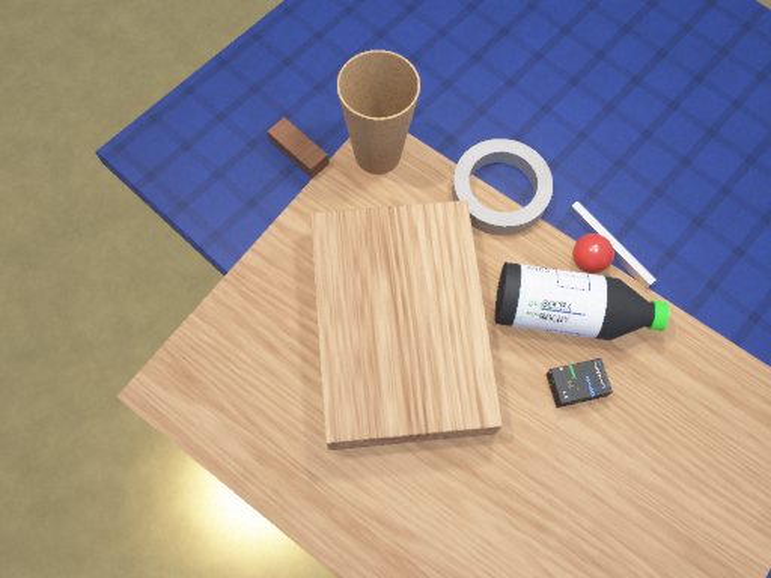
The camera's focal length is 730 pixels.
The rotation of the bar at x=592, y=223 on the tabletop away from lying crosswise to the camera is 51 degrees.
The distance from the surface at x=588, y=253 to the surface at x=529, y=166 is 0.126 metres.
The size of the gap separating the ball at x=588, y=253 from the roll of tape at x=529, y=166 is 0.049 metres.
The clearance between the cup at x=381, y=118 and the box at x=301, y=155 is 0.028 metres.
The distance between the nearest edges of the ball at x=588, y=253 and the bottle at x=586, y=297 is 0.011 metres.
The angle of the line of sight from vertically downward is 21 degrees.
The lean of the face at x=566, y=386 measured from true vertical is 90 degrees.
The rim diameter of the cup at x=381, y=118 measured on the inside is 0.078 metres.
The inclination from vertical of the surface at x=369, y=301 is 90 degrees.
